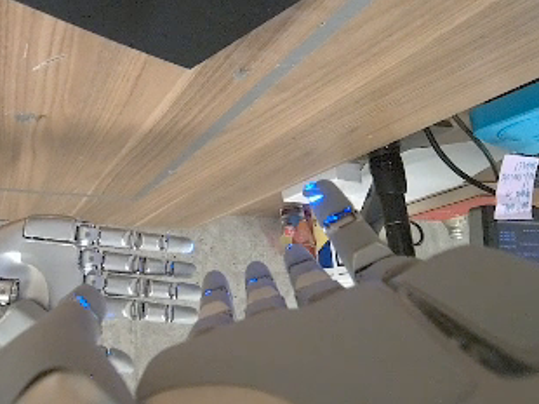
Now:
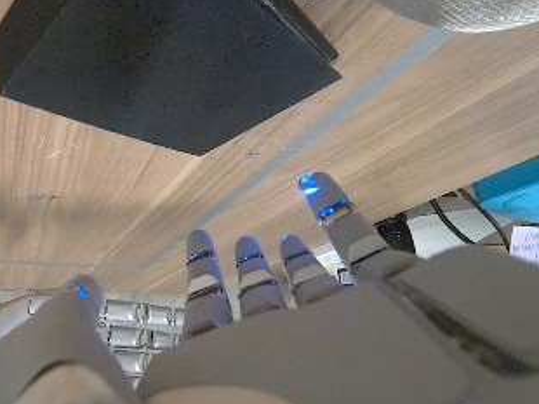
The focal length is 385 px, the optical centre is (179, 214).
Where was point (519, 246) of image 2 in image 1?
[508, 175]
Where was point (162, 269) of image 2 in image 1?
[155, 200]
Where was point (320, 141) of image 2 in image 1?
[315, 57]
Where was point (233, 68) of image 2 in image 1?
out of view
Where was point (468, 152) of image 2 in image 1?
[467, 73]
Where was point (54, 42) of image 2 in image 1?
out of view
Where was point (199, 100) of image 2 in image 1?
out of view
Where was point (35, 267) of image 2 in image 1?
[28, 195]
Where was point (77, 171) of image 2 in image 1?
[64, 87]
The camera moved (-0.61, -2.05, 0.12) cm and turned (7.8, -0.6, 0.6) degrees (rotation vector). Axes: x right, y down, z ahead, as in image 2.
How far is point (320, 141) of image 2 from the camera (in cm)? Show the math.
In image 1: (315, 57)
Lens distortion: small, but non-square pixels can throw off triangulation
Depth: about 35.0 cm
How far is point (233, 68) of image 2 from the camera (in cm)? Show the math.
In image 1: out of view, so can't triangulate
Depth: about 22.1 cm
